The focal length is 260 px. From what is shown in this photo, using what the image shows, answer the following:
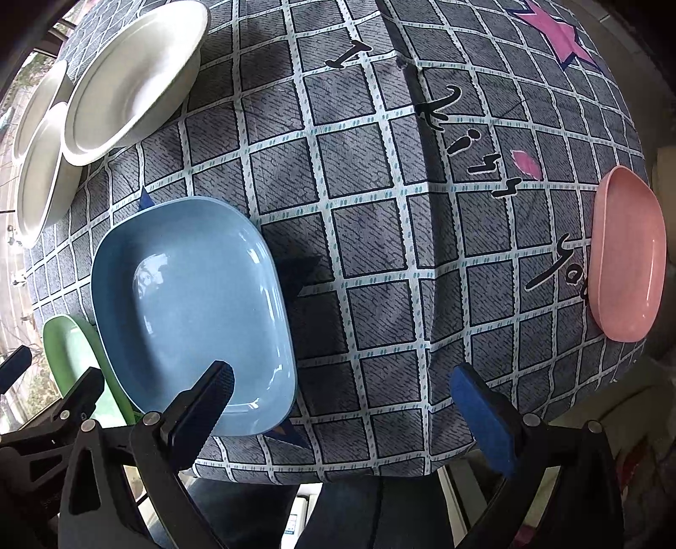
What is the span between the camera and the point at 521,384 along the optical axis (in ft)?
0.703

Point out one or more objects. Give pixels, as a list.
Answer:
- light blue rounded-square plastic plate [189, 312]
- salmon-pink rounded plastic plate [629, 253]
- grey checked tablecloth [380, 236]

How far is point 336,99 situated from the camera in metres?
0.165

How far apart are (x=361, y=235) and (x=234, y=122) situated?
0.142 meters

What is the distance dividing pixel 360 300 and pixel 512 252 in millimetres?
141

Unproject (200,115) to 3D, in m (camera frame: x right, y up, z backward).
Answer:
(-0.122, 0.151, -0.169)

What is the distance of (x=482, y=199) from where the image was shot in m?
0.182

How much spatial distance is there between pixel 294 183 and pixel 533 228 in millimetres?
210

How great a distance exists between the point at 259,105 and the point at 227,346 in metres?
0.200

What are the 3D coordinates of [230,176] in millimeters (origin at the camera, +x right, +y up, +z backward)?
(-86, 87, -180)

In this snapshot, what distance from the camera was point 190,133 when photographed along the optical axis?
17.2 centimetres

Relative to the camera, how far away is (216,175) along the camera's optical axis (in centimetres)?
18.0

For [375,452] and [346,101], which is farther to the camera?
[375,452]

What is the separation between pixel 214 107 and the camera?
0.551ft

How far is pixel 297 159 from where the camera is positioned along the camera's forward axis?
17.5cm

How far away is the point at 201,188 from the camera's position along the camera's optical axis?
0.183 m
